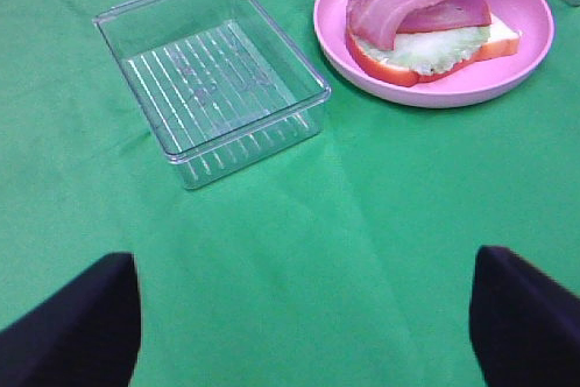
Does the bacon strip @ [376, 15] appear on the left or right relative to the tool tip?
right
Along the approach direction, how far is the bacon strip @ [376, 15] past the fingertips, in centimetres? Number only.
40.4
